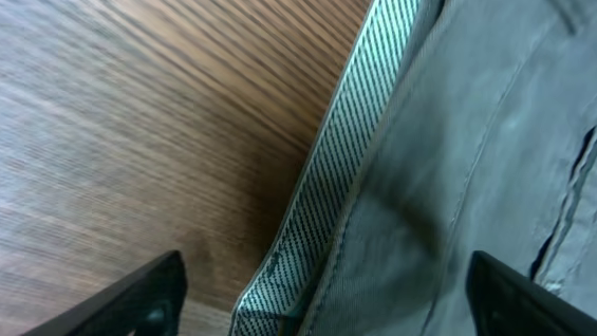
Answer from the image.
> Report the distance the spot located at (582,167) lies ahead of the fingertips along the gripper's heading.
3.2in
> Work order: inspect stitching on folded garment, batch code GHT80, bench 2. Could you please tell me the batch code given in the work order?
Batch code GHT80
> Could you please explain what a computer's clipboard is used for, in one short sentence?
It temporarily holds copied or cut data so that it can be pasted elsewhere.
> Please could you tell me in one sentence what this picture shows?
A close-up of a grey-green piece of clothing with stitched seams lying on a brown wood-grain surface, with blurry black gripper fingers at the bottom edge.
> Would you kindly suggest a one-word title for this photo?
Garment
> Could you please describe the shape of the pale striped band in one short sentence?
It is a long, narrow, slightly curved strip.
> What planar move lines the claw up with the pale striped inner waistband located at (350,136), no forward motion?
Right 0.3in, up 0.8in
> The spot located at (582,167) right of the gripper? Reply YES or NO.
YES
